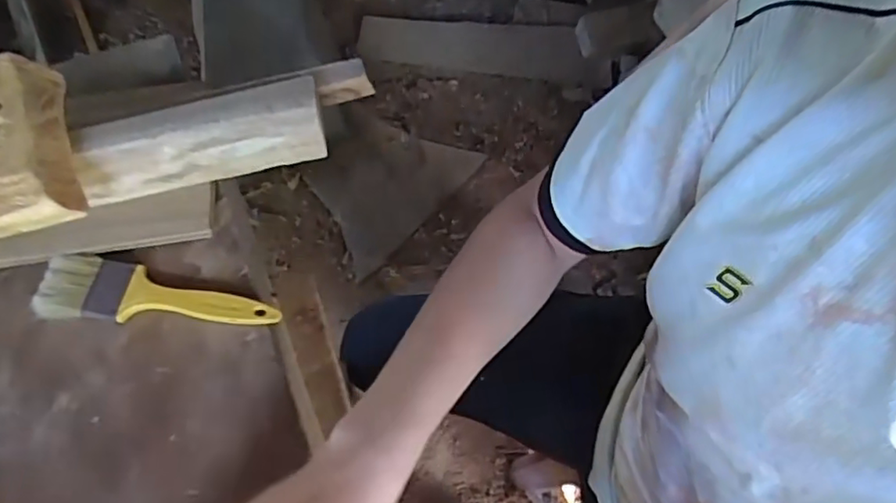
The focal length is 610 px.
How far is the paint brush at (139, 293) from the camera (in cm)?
46.1
